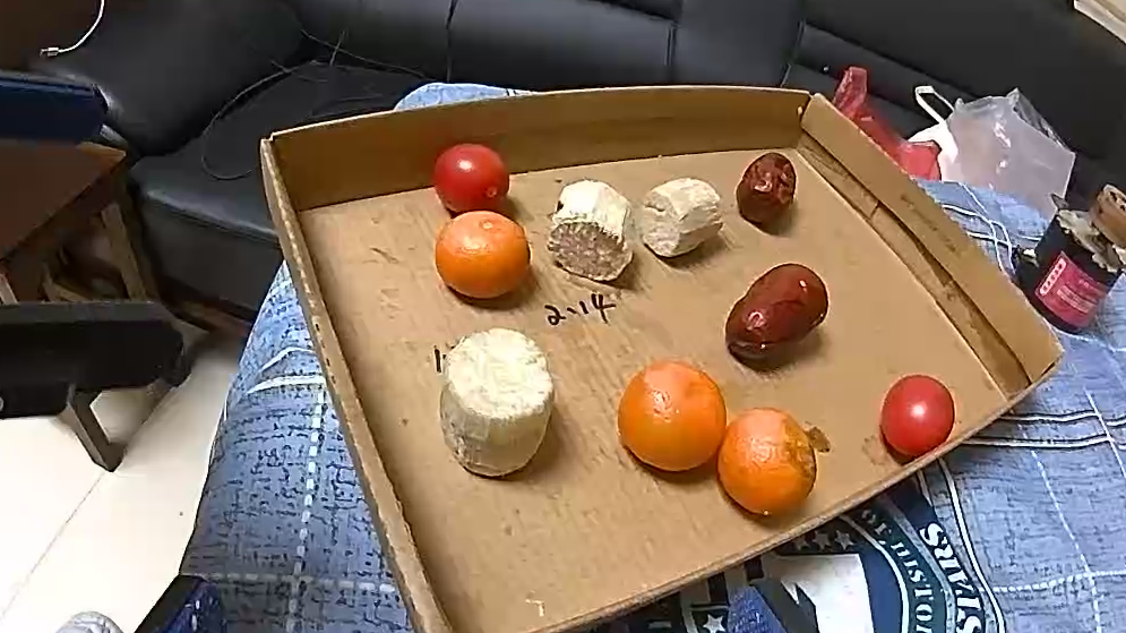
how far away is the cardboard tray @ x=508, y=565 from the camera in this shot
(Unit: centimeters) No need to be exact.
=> about 19 centimeters
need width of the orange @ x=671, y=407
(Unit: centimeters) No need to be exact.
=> about 3 centimeters
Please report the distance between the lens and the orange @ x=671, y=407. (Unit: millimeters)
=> about 199 millimeters
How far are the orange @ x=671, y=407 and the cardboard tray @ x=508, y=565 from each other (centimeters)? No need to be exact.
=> about 7 centimeters
